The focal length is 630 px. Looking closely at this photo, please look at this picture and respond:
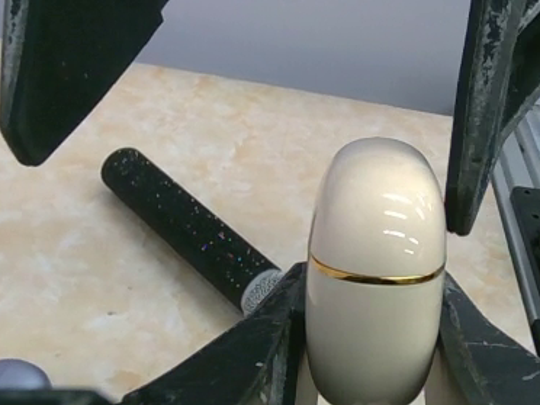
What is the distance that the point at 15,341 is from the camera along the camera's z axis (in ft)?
1.373

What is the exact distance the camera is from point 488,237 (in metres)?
0.546

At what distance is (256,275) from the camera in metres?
0.428

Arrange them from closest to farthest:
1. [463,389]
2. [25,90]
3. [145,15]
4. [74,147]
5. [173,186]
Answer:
1. [463,389]
2. [25,90]
3. [145,15]
4. [173,186]
5. [74,147]

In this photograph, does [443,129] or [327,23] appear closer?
[443,129]

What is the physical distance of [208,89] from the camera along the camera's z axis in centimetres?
71.6

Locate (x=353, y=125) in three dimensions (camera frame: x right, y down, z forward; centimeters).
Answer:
(9.3, -8.5, 68.7)

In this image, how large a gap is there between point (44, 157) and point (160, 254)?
35.8 cm

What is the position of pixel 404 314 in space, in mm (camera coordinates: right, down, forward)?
(20, 17, 92)

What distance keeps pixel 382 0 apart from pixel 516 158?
0.245 meters

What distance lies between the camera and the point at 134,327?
0.433 metres

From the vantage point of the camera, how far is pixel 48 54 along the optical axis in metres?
0.136

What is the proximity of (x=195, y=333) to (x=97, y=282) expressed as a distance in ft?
0.270

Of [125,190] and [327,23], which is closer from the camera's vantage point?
[125,190]

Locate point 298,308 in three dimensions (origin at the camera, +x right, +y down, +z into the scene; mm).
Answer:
(5, 19, 112)

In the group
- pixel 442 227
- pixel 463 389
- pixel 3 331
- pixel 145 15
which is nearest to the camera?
pixel 463 389

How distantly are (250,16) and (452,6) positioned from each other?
242 millimetres

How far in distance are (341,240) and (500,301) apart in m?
0.432

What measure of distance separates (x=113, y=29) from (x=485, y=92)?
0.093 m

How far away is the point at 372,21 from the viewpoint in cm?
74.6

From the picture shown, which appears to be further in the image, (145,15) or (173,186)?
(173,186)

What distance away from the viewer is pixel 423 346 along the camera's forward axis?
0.096 metres

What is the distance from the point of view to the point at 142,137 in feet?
2.045
